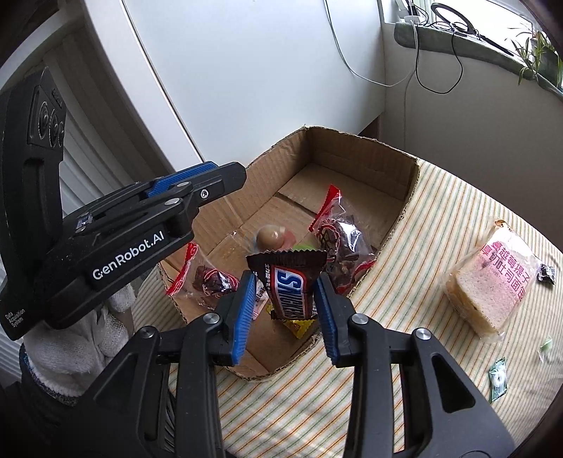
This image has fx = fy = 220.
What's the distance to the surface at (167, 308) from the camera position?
23 cm
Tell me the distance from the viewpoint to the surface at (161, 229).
8 cm
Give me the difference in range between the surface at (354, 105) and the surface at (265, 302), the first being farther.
28 cm
